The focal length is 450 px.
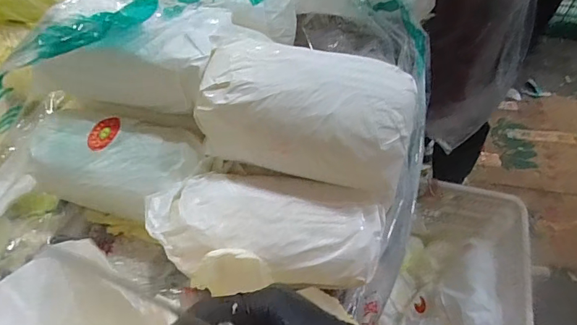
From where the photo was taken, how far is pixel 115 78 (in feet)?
1.588

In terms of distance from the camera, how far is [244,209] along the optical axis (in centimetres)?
44.4

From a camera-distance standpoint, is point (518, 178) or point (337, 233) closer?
point (337, 233)

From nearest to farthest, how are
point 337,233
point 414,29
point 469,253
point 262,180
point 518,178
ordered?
point 337,233 → point 262,180 → point 414,29 → point 469,253 → point 518,178

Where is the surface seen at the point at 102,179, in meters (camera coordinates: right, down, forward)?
(-0.203, 0.019, 0.487)

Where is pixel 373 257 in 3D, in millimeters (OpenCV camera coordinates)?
(84, 94, 444)

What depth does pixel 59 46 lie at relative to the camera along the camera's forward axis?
418mm

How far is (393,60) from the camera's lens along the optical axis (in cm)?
71.4

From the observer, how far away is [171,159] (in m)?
0.477

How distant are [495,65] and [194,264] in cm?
71.8

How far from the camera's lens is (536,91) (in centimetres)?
180.6

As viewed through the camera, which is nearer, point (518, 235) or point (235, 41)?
point (235, 41)

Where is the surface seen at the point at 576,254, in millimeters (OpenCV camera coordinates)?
(913, 293, 1418)

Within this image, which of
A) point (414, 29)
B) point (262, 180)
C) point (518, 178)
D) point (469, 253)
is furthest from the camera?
point (518, 178)

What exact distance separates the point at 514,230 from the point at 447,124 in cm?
38.8

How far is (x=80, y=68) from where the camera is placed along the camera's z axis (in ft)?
1.617

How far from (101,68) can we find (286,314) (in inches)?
13.86

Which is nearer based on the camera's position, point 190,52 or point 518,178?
point 190,52

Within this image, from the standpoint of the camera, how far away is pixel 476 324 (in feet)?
3.459

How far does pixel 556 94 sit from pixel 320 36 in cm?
143.9

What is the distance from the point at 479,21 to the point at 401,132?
54.1 cm

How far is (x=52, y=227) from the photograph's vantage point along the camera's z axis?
1.800 feet

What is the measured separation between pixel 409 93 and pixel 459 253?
0.858 m
